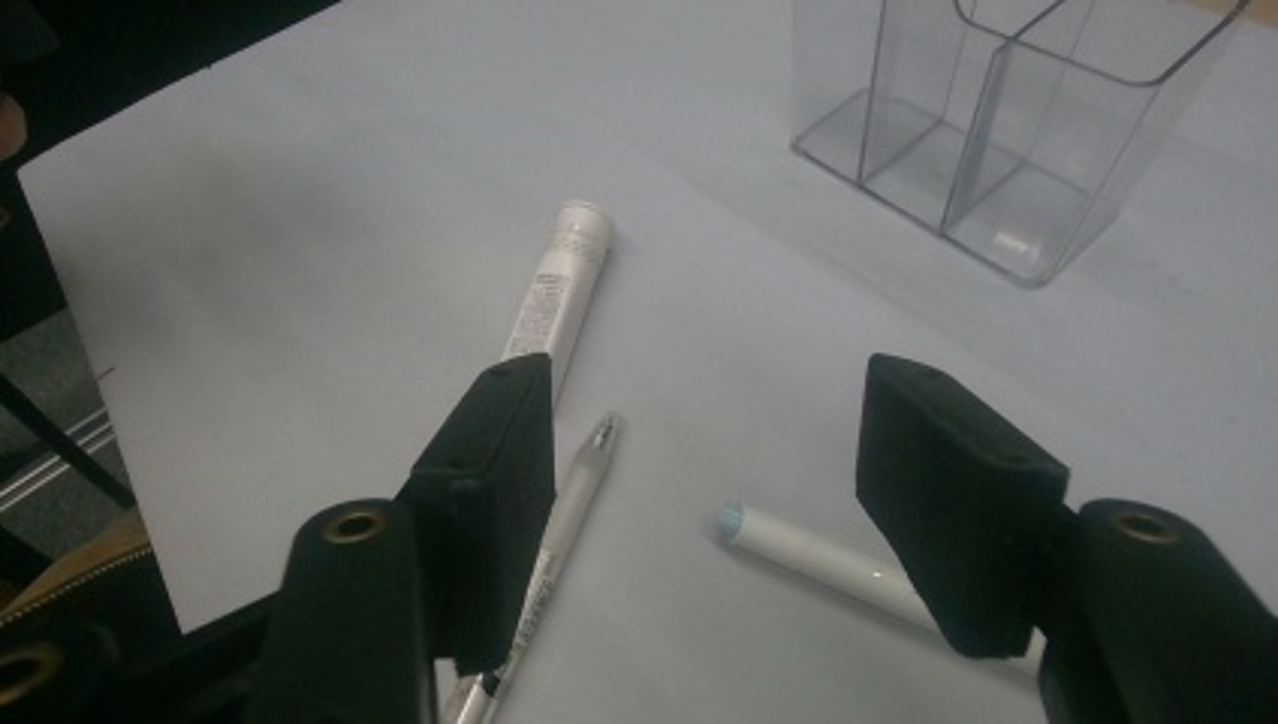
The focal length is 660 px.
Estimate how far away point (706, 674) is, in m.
0.190
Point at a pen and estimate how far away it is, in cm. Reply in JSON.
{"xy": [589, 469], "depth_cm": 22.7}
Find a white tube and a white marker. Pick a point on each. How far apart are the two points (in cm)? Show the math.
White tube: pixel (556, 300), depth: about 24.7 cm
White marker: pixel (836, 565), depth: about 19.3 cm
Gap in the image plane: about 12.2 cm
Depth gap = 24.7 - 19.3 = 5.4 cm
Distance = sqrt(gap in the image plane^2 + depth gap^2) = sqrt(12.2^2 + 5.4^2) = 13.3 cm
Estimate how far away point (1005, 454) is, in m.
0.071
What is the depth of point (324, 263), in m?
0.306
